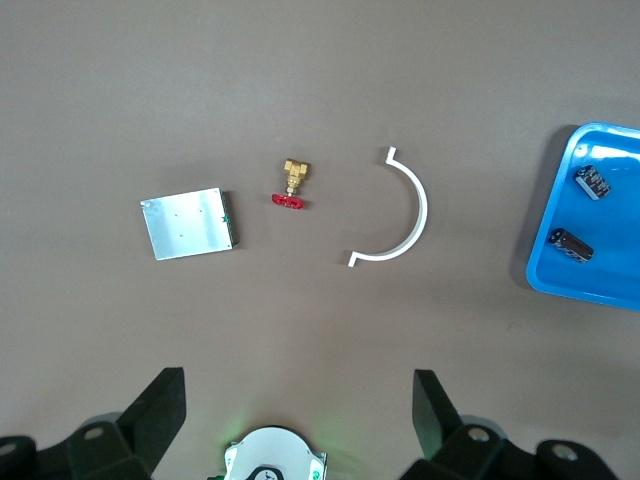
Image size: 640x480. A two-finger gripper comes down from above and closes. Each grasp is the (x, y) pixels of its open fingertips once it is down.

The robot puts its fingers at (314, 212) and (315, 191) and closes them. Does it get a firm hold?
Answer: No

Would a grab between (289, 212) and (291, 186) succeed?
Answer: Yes

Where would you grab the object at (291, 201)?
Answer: [[287, 210], [292, 188]]

